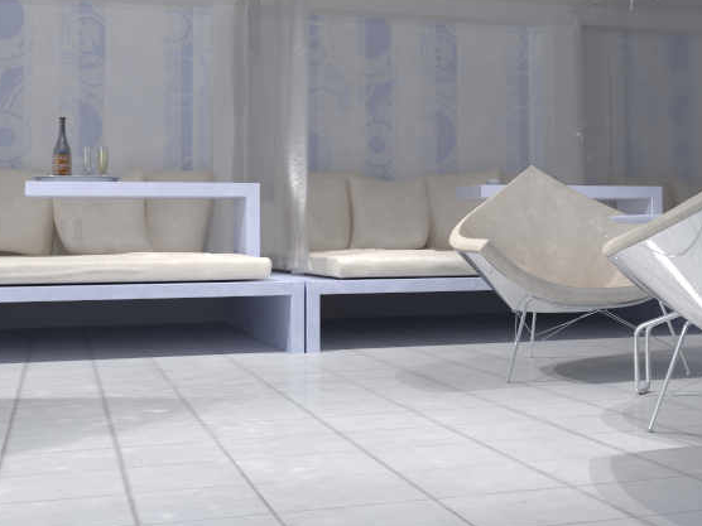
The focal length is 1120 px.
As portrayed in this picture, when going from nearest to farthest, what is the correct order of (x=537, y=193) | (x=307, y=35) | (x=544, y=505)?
(x=544, y=505), (x=537, y=193), (x=307, y=35)

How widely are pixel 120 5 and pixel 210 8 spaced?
0.52 m

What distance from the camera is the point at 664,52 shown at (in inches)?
240

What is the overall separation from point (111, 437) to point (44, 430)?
0.73 ft

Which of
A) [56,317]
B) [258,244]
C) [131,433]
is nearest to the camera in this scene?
[131,433]

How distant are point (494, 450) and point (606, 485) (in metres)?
0.41

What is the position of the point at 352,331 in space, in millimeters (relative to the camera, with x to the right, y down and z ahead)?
(14, 349, 5838)

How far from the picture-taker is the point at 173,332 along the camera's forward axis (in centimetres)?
594

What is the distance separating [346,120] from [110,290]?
9.33ft

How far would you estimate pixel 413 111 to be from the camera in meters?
7.15

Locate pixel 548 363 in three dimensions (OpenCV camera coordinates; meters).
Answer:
(0.74, 0.38, 4.19)

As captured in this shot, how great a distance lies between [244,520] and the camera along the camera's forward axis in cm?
196

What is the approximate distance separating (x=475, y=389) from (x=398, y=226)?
3194 millimetres

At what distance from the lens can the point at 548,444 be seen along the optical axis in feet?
8.45

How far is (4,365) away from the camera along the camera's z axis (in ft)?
14.8

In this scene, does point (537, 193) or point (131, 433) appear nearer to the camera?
point (131, 433)

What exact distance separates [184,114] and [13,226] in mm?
1216

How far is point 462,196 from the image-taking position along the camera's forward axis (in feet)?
19.9

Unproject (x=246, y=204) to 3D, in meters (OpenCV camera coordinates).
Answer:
(-0.50, -0.28, 5.47)

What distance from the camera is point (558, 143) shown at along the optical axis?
23.6ft

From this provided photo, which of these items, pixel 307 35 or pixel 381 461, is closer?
pixel 381 461

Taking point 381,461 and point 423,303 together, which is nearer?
point 381,461

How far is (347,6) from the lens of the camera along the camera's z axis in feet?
22.4
